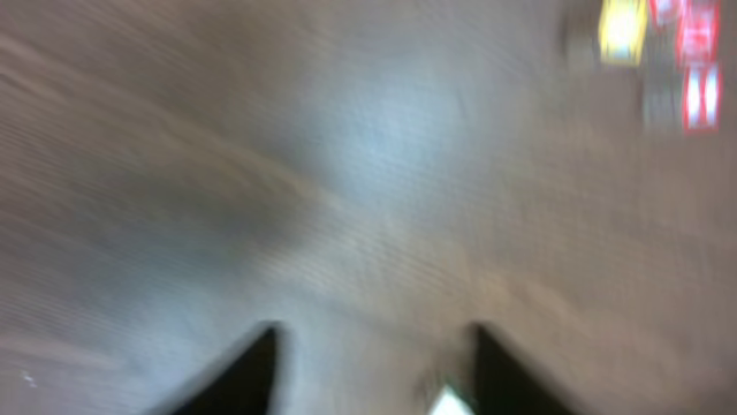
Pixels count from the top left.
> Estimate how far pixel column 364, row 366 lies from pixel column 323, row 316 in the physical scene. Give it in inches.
Approx. 2.2 inches
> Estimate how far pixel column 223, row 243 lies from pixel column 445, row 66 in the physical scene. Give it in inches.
Approx. 7.1 inches
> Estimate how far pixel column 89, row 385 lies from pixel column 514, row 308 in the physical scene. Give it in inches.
Approx. 12.1 inches
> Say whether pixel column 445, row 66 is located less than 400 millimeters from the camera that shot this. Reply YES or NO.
YES
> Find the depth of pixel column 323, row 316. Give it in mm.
Approx. 265 millimeters
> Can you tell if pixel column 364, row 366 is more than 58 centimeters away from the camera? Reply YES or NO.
NO
